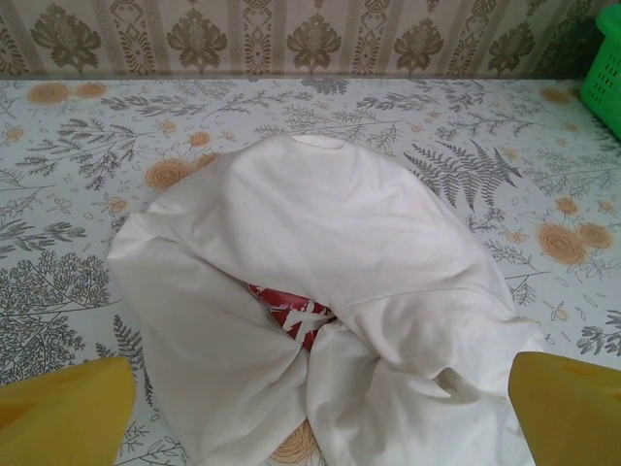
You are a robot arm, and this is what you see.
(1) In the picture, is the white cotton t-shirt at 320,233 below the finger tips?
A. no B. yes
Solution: A. no
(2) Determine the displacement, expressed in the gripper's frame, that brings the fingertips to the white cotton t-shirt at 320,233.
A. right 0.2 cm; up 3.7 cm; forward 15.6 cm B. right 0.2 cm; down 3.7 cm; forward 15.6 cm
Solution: B. right 0.2 cm; down 3.7 cm; forward 15.6 cm
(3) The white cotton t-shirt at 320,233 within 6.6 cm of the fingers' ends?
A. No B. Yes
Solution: A. No
